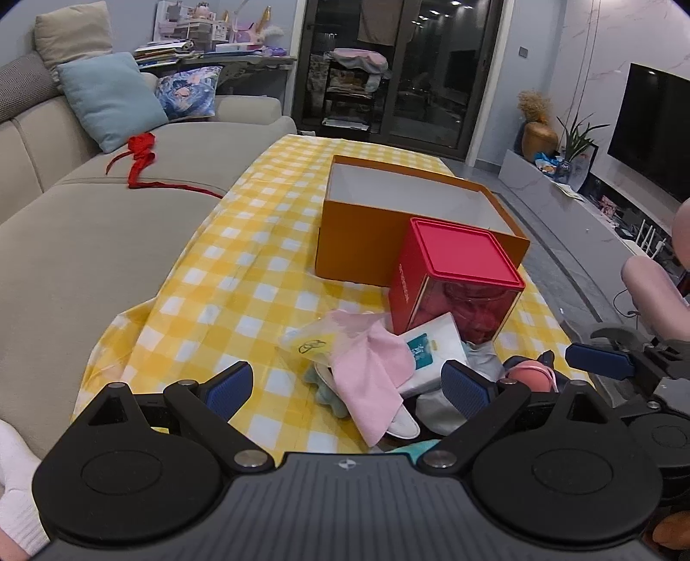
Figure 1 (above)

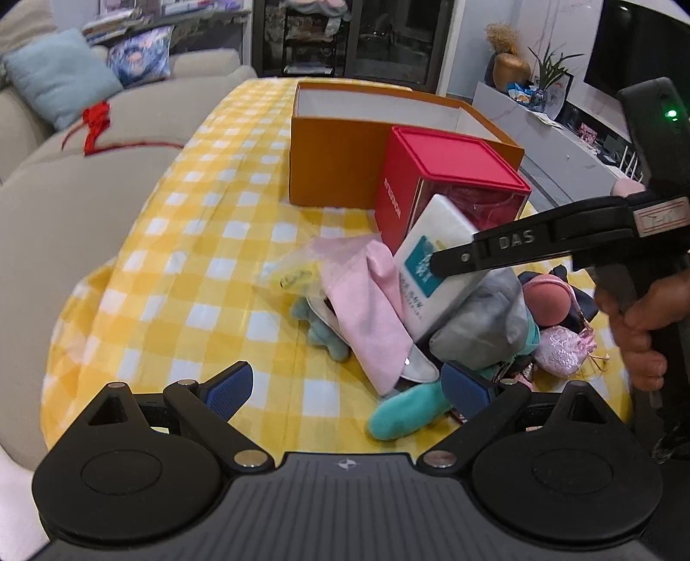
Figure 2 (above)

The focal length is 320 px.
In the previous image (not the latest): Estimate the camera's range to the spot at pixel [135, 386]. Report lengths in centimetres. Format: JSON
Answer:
{"result_cm": 25.8}
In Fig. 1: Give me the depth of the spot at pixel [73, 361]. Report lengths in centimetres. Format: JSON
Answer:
{"result_cm": 26.1}
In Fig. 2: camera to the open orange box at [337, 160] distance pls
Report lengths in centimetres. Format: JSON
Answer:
{"result_cm": 34.1}
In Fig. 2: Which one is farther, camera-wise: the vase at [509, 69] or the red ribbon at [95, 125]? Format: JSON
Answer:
{"result": "vase"}
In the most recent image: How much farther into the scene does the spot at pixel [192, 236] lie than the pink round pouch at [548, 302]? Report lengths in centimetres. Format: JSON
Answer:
{"result_cm": 7.1}
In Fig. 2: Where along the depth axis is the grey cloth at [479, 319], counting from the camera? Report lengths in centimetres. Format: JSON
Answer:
{"result_cm": 21.8}
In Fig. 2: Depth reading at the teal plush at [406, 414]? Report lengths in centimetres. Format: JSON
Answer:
{"result_cm": 20.1}
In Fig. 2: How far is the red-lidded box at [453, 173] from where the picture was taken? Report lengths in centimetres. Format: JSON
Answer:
{"result_cm": 25.4}
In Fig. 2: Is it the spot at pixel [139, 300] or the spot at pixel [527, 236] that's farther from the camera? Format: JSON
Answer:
{"result": "spot at pixel [139, 300]"}
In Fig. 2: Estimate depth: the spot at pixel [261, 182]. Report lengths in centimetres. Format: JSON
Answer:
{"result_cm": 42.0}
